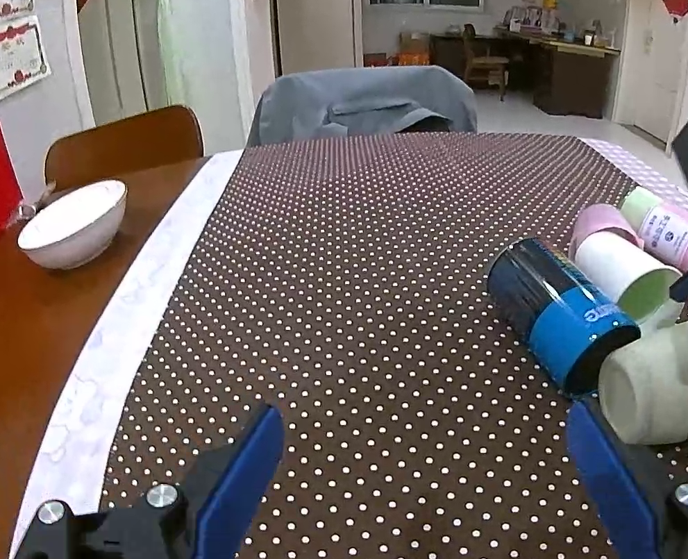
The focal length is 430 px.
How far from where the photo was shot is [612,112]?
3389 millimetres

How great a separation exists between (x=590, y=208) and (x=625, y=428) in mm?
244

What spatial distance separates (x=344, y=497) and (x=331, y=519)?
16mm

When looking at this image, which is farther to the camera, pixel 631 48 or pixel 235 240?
pixel 631 48

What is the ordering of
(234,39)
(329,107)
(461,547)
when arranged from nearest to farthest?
(461,547), (329,107), (234,39)

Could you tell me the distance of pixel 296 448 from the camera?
252 millimetres

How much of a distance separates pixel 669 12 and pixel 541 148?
379.4cm

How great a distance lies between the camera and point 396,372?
0.963 ft

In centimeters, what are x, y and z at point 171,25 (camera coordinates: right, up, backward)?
(-99.7, 135.8, -189.5)

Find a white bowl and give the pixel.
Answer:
(72, 222)

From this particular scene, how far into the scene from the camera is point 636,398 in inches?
7.46

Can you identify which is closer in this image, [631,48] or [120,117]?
[120,117]

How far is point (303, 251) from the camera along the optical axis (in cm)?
43.6

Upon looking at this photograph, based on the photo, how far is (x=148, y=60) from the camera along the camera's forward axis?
1972mm

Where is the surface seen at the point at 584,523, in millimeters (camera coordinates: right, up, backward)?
(128, -137, -181)

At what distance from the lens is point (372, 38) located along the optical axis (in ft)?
14.83

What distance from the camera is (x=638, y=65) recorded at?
3.04 meters

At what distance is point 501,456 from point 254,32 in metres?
2.84
